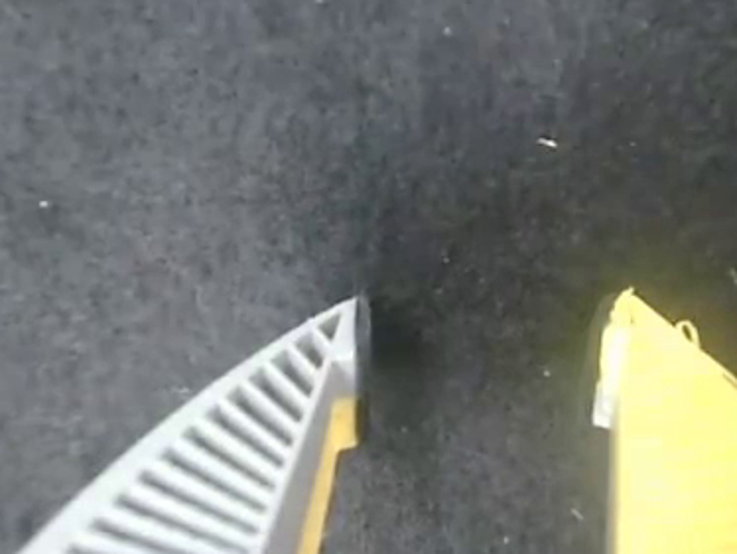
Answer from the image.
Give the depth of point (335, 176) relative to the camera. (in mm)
114mm.

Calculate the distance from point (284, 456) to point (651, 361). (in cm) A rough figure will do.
4cm.

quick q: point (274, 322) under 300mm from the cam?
Yep.

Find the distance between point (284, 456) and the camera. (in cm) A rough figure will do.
10cm.

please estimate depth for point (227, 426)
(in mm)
101mm.

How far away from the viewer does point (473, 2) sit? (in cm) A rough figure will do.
11cm.

